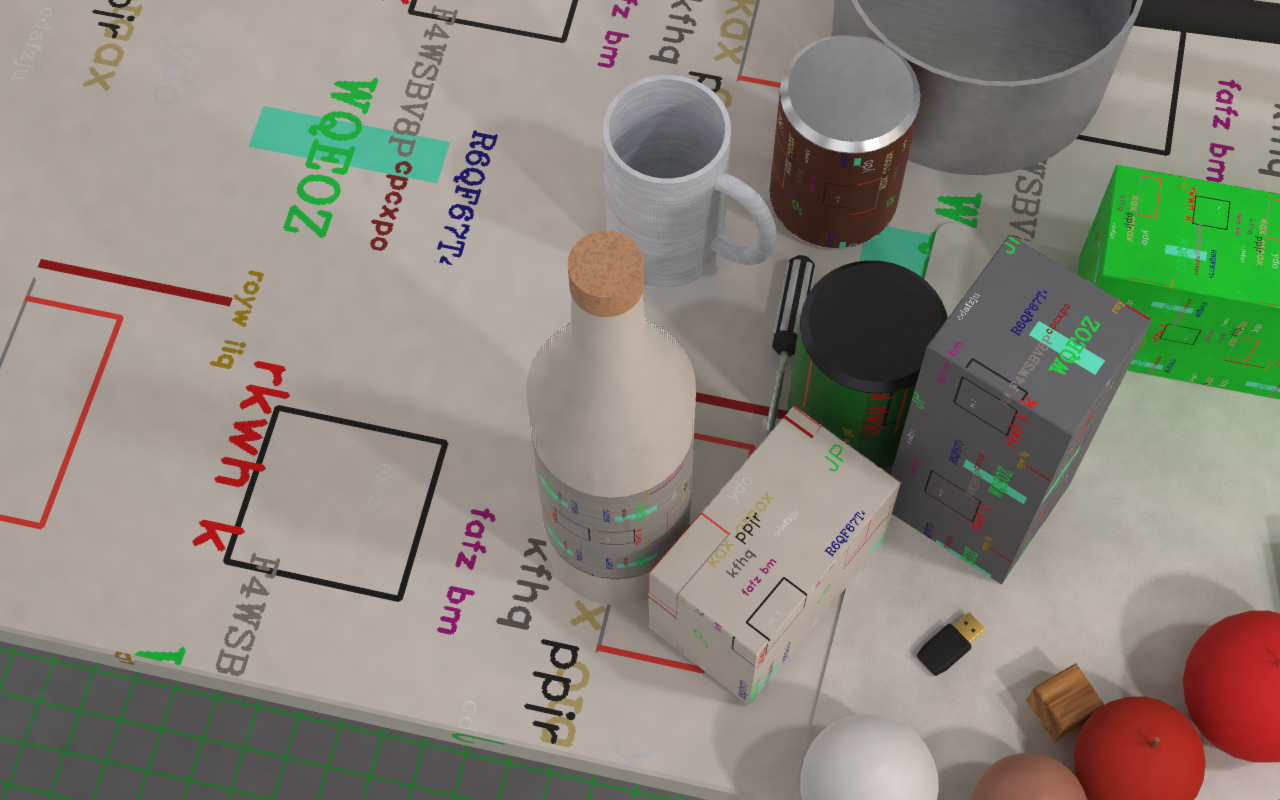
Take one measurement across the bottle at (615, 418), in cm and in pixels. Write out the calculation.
Actual span ~ 7.3 cm
Endpoints: (529, 418), (694, 418)
Span in pixels = 694 - 529 = 165 px
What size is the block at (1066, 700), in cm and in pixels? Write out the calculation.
Actual span ~ 3.1 cm
Endpoints: (1039, 719), (1090, 685)
Span in pixels = sqrt((1090 - 1039)**2 + (719 - 685)**2) = 61 px
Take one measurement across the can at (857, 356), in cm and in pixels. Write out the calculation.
Actual span ~ 9.2 cm
Endpoints: (830, 431), (893, 263)
Span in pixels = sqrt((893 - 830)**2 + (431 - 263)**2) = 179 px
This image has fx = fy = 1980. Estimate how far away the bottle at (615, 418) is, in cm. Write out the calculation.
Depth = focal length * actual span / span in pixels = 1980 * 7.3 / 165 = 87.6 cm
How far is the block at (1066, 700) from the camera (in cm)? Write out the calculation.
Depth = focal length * actual span / span in pixels = 1980 * 3.1 / 61 = 100.6 cm
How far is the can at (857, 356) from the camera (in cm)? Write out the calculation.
Depth = focal length * actual span / span in pixels = 1980 * 9.2 / 179 = 101.8 cm
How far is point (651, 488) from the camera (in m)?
0.902
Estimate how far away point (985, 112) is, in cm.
108.3
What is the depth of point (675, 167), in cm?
111.9
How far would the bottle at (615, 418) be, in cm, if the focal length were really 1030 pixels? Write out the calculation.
Depth = focal length * actual span / span in pixels = 1030 * 7.3 / 165 = 45.6 cm
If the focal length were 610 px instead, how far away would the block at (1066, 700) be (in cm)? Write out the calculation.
Depth = focal length * actual span / span in pixels = 610 * 3.1 / 61 = 31.0 cm
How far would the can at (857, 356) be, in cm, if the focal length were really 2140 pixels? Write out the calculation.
Depth = focal length * actual span / span in pixels = 2140 * 9.2 / 179 = 110.0 cm
